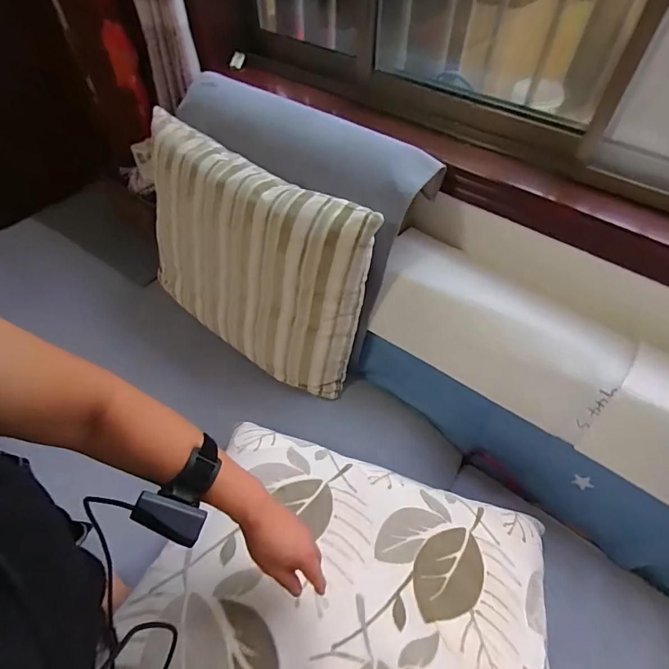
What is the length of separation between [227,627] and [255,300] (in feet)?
2.05

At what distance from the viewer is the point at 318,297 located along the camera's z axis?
865 mm

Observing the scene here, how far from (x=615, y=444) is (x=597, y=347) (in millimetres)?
174

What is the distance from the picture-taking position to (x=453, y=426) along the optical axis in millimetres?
925

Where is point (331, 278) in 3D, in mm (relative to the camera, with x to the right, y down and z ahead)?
(-5, -112, 828)

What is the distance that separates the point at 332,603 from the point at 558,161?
852 millimetres

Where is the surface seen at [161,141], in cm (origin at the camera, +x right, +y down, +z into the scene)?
(-39.5, -44.3, 95.8)

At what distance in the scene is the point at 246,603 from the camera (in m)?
0.54

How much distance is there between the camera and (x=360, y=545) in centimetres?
64.7

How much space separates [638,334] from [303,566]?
0.70 metres

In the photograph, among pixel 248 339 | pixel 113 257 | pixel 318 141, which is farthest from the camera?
pixel 113 257

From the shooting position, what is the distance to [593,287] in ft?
2.54

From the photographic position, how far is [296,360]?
99.0cm

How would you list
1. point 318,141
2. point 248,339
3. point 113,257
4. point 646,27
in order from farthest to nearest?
1. point 113,257
2. point 248,339
3. point 318,141
4. point 646,27

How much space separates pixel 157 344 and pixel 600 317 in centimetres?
100.5

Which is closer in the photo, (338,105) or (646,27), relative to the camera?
(646,27)

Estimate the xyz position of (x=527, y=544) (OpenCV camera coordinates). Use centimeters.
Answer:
(33.7, 36.5, 72.8)

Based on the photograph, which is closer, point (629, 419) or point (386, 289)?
point (629, 419)

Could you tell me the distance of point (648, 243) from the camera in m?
0.70

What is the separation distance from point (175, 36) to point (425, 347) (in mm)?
905

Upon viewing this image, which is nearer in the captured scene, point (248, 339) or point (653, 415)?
point (653, 415)

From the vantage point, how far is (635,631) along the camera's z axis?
2.326 feet

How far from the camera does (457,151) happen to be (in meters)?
0.90
